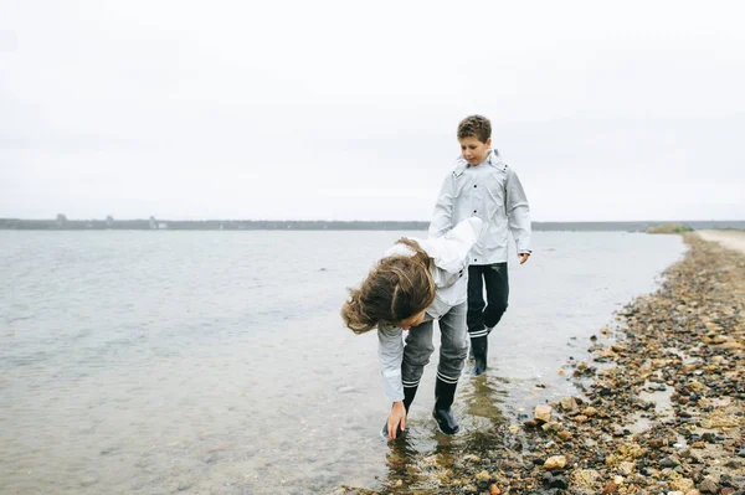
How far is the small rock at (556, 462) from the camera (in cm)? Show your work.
Opposite edges: (543, 462), (566, 462)
Physical span: about 13.6 cm
Apparent span = 566 - 543 = 23 px
Focal length: about 510 px
Depth = focal length * physical span / apparent span = 510 * 13.6 / 23 = 301.6 cm
